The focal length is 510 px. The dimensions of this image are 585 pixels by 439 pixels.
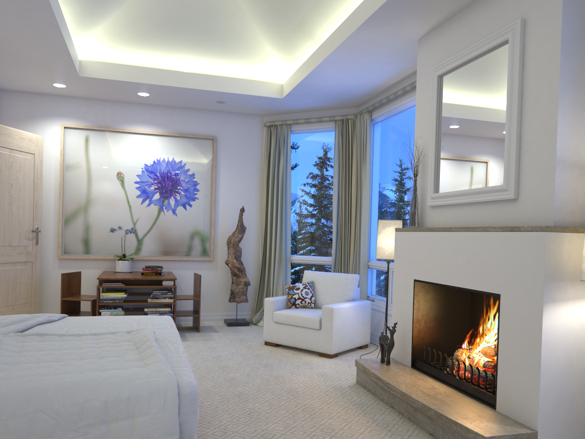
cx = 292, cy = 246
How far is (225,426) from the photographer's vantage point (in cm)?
277

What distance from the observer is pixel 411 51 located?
12.8ft

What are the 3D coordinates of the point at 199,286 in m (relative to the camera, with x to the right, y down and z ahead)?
(-0.99, 0.42, 5.37)

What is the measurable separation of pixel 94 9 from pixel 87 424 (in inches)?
148

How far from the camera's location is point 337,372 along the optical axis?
3927 mm

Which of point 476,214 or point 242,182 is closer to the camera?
point 476,214

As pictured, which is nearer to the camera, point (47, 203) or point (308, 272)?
point (308, 272)

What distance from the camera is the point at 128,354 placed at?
2092 mm

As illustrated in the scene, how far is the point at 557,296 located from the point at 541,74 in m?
1.11

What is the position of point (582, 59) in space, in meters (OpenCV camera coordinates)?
(1.41, -0.91, 2.45)

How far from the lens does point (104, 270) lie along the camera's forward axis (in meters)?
5.67

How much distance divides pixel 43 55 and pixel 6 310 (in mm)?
2418

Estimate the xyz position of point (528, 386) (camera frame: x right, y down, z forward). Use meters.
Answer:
(1.13, 0.67, 2.43)

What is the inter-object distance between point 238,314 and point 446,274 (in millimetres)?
3472

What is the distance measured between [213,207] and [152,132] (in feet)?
3.54

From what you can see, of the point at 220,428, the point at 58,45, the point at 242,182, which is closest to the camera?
the point at 220,428

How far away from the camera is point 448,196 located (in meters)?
3.22

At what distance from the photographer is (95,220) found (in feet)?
18.4

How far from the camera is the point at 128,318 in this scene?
3120 millimetres

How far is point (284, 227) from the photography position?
5936 millimetres

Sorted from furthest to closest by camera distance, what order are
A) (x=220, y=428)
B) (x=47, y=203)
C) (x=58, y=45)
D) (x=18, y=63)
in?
(x=47, y=203) → (x=18, y=63) → (x=58, y=45) → (x=220, y=428)

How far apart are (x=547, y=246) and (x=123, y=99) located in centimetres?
471

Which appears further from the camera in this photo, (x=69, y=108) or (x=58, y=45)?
(x=69, y=108)
